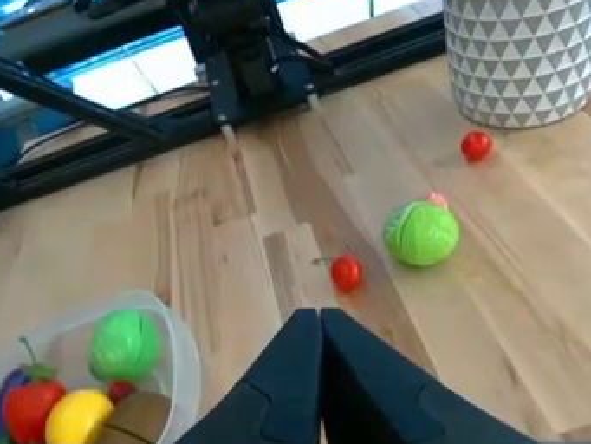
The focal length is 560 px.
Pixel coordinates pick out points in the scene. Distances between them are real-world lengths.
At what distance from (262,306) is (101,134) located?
415mm

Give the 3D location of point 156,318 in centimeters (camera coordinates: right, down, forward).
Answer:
(-9.8, 6.8, 39.1)

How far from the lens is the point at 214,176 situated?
62.0cm

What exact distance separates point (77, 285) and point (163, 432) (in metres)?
0.264

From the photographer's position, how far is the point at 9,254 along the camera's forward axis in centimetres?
60.4

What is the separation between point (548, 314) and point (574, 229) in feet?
0.284

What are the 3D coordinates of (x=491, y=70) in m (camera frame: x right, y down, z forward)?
(0.172, -0.133, 0.507)

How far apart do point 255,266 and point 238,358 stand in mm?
97

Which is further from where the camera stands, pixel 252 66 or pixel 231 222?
pixel 252 66

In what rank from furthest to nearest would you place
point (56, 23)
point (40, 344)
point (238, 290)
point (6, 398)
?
point (56, 23), point (238, 290), point (40, 344), point (6, 398)

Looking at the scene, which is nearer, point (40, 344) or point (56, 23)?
point (40, 344)

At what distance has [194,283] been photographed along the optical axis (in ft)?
1.592

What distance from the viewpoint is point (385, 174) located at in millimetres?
538

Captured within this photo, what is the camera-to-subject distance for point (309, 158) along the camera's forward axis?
59.6 cm

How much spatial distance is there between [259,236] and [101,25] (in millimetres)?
732

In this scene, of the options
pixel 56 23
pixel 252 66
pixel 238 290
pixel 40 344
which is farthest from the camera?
pixel 56 23

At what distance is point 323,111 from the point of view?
0.668m

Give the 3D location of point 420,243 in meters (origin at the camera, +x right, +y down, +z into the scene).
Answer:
(0.089, 0.016, 0.411)

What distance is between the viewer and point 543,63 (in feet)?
1.600

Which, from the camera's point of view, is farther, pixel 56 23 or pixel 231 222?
pixel 56 23

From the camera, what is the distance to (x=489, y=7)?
0.473 metres

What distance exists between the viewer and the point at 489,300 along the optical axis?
15.37 inches

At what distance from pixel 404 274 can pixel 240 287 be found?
0.134 meters
